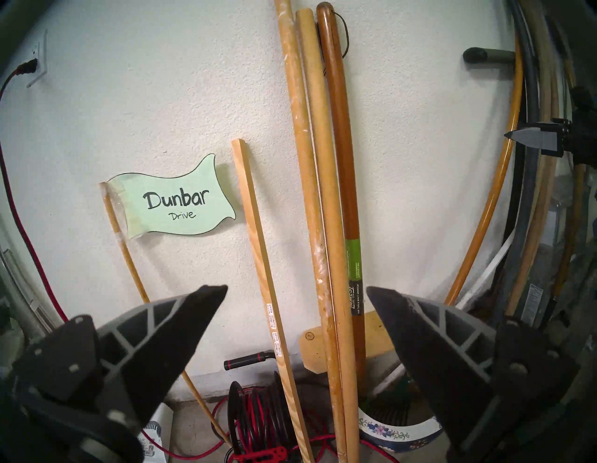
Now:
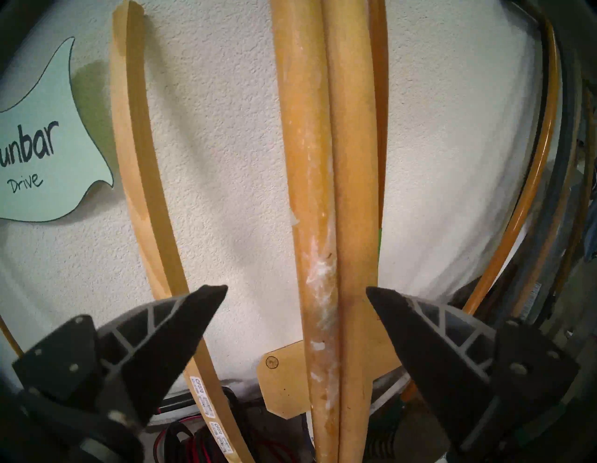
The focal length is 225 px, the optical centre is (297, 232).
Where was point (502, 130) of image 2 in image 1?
[477, 165]
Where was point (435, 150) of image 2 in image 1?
[413, 189]
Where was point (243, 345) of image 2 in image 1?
[291, 319]
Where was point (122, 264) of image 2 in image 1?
[229, 258]
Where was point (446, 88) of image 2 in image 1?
[415, 150]
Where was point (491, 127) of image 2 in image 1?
[464, 165]
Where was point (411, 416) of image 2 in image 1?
[422, 398]
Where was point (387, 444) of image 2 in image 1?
[401, 420]
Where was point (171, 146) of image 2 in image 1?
[259, 200]
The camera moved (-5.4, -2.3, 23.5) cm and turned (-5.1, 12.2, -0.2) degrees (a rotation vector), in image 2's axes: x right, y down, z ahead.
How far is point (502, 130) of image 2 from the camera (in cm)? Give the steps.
In image 1: (477, 165)
Lens distortion: too large to triangulate
Estimated depth ≈ 37.5 cm
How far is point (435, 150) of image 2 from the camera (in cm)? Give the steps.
In image 1: (413, 189)
Lens distortion: too large to triangulate
Estimated depth ≈ 34.1 cm
